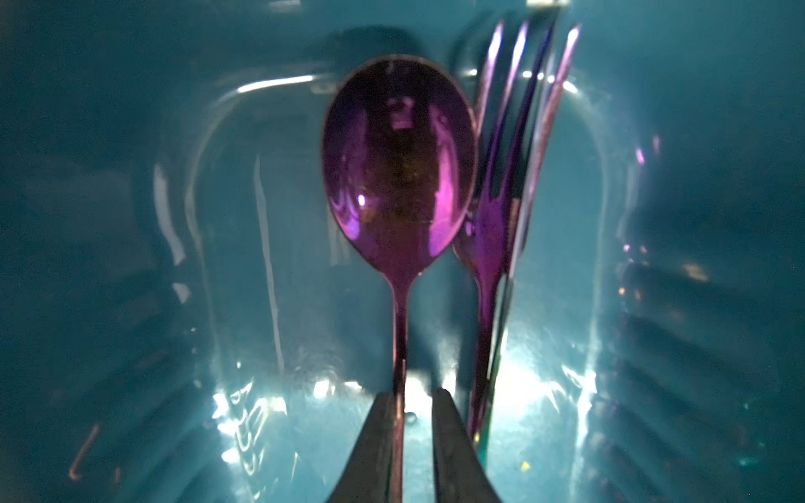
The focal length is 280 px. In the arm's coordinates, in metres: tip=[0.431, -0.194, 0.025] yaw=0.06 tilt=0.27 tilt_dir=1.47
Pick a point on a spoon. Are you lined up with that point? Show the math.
Spoon: at (398, 174)
Spot straight below the gripper: (404, 401)
Gap right in the picture ≈ -0.002 m
Gap up in the picture ≈ 0.071 m
Picture right, in the arm's axes = (cos(yaw), sin(yaw)) = (cos(0.06), sin(0.06)) = (0.998, 0.060)
Picture up, in the arm's axes = (-sin(yaw), cos(yaw)) = (-0.060, 0.998)
Move = gap right * picture right + gap up * picture up = -0.002 * (0.998, 0.060) + 0.071 * (-0.060, 0.998) = (-0.006, 0.071) m
Target = tip + move = (0.431, -0.194) + (-0.006, 0.071) = (0.425, -0.123) m
Distance to move = sqrt((-0.006)^2 + 0.071^2) = 0.071 m
Lined up (within 0.02 m)? 0.071 >= 0.02, so no
